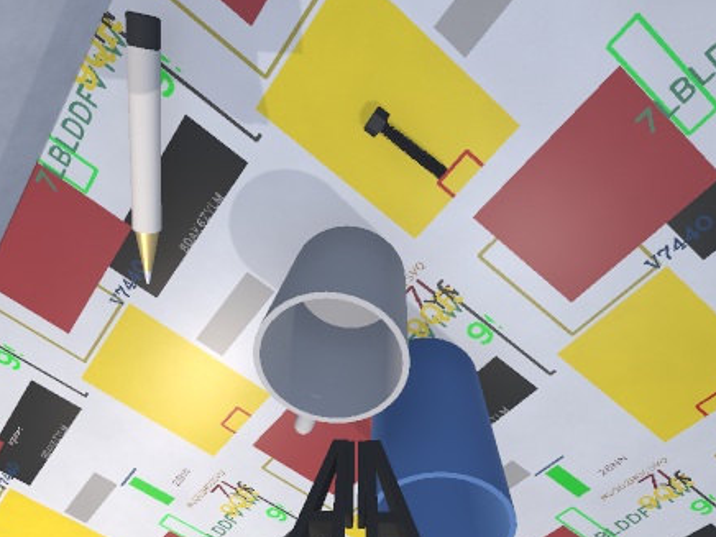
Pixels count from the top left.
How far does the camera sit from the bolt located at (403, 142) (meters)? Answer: That's 0.236 m.
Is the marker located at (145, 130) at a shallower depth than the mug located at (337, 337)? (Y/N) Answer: Y
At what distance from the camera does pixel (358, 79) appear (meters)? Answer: I'd estimate 0.234 m.
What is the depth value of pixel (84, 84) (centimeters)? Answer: The camera is 24.5 cm from pixel (84, 84).
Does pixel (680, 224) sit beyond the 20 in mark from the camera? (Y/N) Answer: N
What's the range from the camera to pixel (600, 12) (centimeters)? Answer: It's roughly 21.4 cm from the lens.
